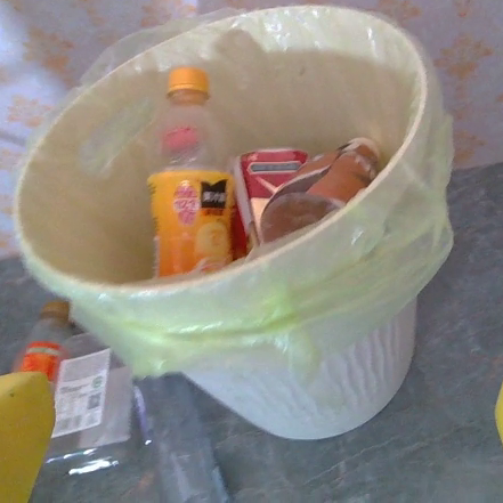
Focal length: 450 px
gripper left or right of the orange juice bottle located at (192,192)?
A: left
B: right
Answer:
B: right
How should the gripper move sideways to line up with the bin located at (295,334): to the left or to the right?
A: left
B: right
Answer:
B: right
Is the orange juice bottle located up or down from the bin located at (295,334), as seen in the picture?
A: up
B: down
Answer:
A: up
